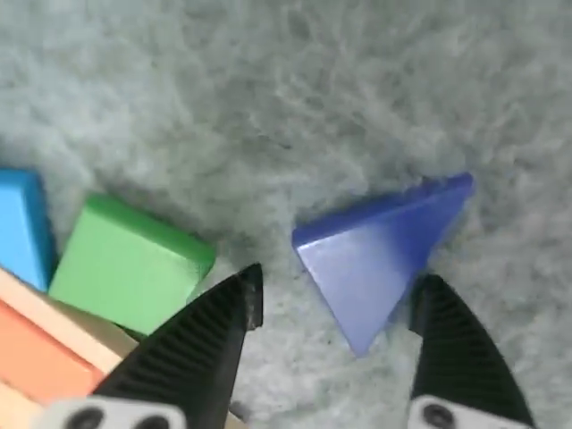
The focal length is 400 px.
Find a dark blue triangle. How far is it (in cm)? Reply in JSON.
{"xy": [381, 246], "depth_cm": 10.9}
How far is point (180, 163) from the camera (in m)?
0.104
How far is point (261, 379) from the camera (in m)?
0.148
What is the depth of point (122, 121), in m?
0.098
